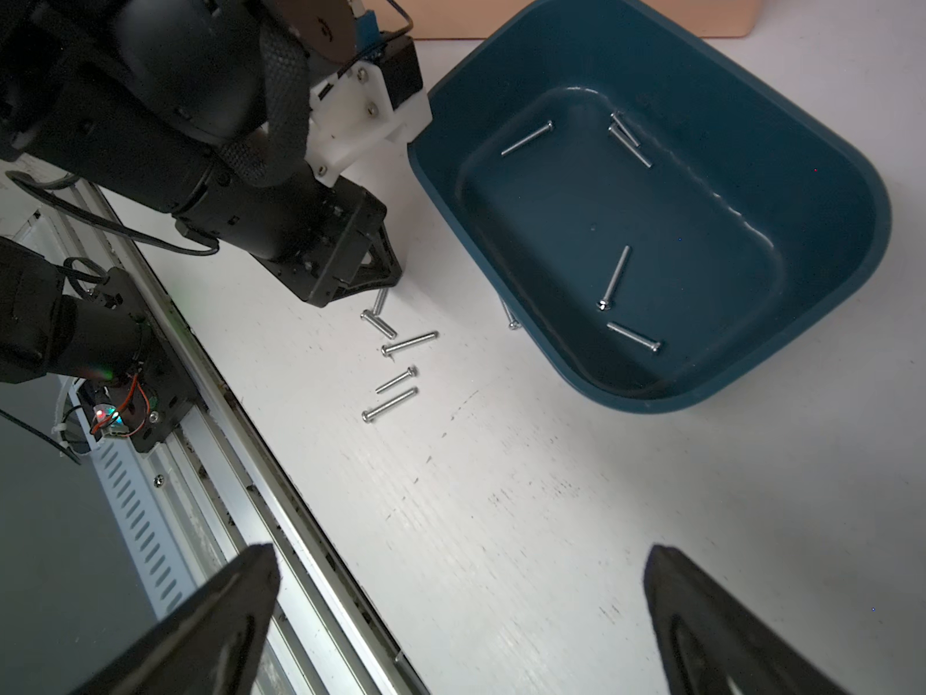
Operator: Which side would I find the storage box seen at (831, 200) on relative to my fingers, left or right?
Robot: right
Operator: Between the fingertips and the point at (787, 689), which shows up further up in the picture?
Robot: the fingertips
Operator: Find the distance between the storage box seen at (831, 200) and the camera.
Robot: about 19.2 cm
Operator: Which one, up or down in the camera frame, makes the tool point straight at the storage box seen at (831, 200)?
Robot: up
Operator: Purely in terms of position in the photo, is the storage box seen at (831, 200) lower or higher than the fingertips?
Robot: higher
